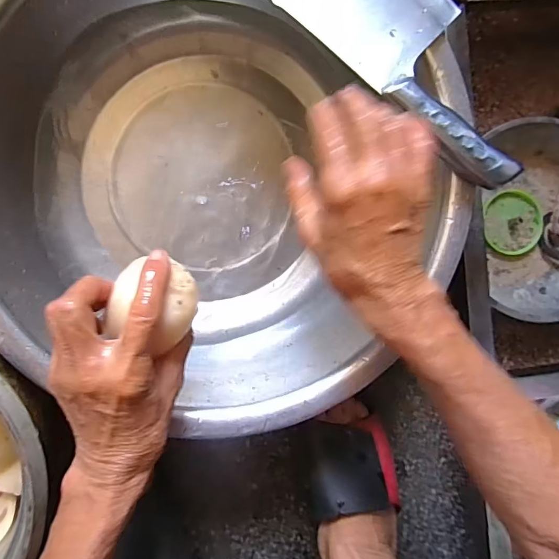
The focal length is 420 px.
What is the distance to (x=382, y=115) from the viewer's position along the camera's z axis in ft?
0.95

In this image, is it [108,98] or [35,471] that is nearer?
[35,471]

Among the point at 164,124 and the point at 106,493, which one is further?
the point at 164,124

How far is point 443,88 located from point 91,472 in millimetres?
393

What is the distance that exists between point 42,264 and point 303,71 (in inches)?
12.92

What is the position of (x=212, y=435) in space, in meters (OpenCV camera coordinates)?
(-0.058, 0.122, 0.357)

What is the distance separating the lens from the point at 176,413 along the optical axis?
353 millimetres

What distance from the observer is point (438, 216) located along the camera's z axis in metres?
0.39

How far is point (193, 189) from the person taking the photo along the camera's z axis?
1.391 ft

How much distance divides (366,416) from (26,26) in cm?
48.9

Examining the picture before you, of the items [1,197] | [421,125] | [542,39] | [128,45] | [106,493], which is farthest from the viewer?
[542,39]

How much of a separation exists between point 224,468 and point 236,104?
39.7cm

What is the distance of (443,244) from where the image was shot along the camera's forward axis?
38.3cm

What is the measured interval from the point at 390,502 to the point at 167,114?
0.44 metres

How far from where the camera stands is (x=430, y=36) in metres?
0.34

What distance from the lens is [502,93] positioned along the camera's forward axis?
0.50m

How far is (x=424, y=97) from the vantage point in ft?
1.10

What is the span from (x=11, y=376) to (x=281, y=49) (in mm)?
401

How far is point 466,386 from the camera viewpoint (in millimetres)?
286

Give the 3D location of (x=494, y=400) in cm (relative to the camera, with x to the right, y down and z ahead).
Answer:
(12.5, 6.8, 28.8)

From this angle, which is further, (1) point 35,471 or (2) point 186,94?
(2) point 186,94

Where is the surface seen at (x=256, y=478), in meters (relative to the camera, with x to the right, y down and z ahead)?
(-0.032, 0.215, 0.506)

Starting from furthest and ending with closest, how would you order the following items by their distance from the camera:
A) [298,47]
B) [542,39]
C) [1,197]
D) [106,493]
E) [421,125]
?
[542,39] > [298,47] > [1,197] > [421,125] > [106,493]
